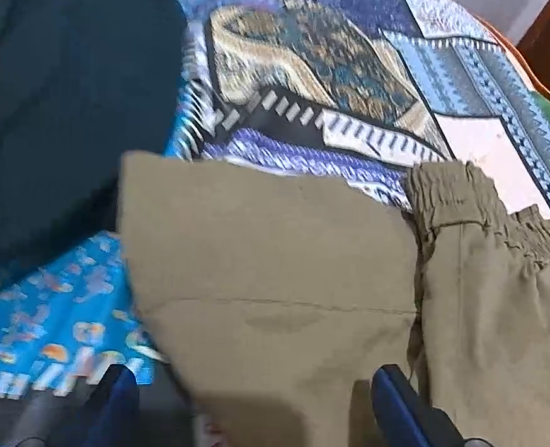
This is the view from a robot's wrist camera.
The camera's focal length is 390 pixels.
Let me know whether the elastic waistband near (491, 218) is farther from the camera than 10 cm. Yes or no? Yes
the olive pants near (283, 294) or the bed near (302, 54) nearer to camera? The olive pants
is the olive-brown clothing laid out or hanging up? It's laid out on top of a patterned cover.
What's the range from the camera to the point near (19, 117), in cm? 21.8 cm
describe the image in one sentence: A wrist or gripper camera looks down at an olive-brown garment with a gathered elastic edge, lying on a colorful patchwork cover with dark fabric at the upper left.
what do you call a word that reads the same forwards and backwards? It's called a palindrome.
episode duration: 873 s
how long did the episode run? 873 s
